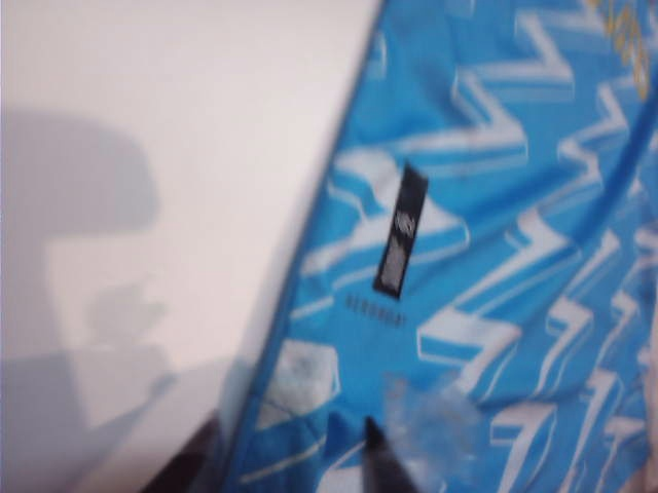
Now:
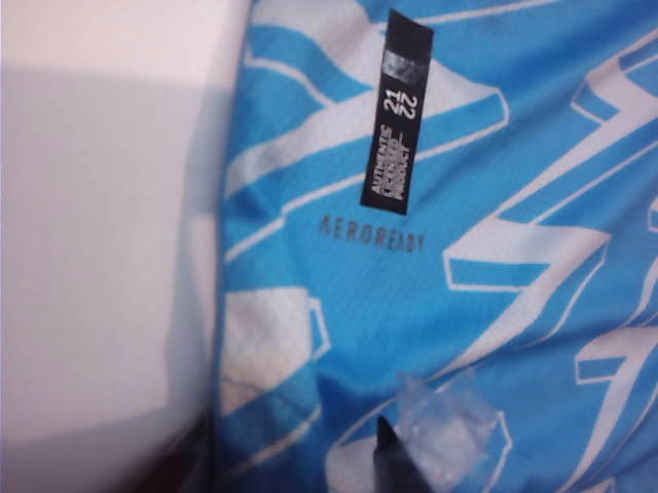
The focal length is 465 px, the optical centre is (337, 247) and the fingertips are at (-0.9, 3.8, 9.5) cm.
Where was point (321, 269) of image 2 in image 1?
[342, 332]
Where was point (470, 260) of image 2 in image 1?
[433, 338]
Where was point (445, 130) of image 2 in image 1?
[429, 245]
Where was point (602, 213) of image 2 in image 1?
[519, 313]
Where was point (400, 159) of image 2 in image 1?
[400, 262]
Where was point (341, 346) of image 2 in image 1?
[347, 392]
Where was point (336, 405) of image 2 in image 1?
[335, 438]
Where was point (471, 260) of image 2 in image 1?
[434, 338]
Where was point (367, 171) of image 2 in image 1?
[379, 267]
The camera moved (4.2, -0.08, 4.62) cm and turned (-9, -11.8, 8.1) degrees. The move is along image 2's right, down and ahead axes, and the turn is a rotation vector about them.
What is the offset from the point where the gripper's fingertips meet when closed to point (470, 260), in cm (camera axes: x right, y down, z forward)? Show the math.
In image 1: (433, 338)
Lens distortion: small
With the camera's turn undone = (433, 338) rotated by (9, 11.8, -8.1) degrees = (544, 245)
Disparity in x = 544 - 470 = 74 px
Pixels from centre = 544 - 337 = 207 px
Depth = (focal length · move right - pixels from centre · move ahead) / disparity = (465 · 4.2 - 207 · 4.62) / 74 = (1953 - 956.34) / 74 = 996.66 / 74 = 13.5 cm
Right of the camera = (x - centre x) · depth / focal length = (470 - 337) · 13.5 / 465 = 3.9 cm
Down from the camera = (y - centre y) · depth / focal length = (260 - 247) · 13.5 / 465 = 0.4 cm
From the fingertips = (right, down, depth) - fingertips = (3.9, 0.4, 13.5) - (-0.9, 3.8, 9.5) = (4.8, -3.4, 4.0) cm
Between the fingers? no
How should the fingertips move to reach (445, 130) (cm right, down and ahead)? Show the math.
In image 1: (429, 245)
Lens distortion: small
With the camera's turn undone = (429, 245) rotated by (9, 11.8, -8.1) degrees = (530, 147)
Disparity in x = 530 - 445 = 85 px
Pixels from centre = 530 - 337 = 193 px
Depth = (focal length · move right - pixels from centre · move ahead) / disparity = (465 · 4.2 - 193 · 4.62) / 85 = (1953 - 891.66) / 85 = 1061.34 / 85 = 12.5 cm
Right of the camera = (x - centre x) · depth / focal length = (445 - 337) · 12.5 / 465 = 2.9 cm
Down from the camera = (y - centre y) · depth / focal length = (130 - 247) · 12.5 / 465 = -3.1 cm
From the fingertips = (right, down, depth) - fingertips = (2.9, -3.1, 12.5) - (-0.9, 3.8, 9.5) = (3.8, -6.9, 3.0) cm
Between the fingers? no
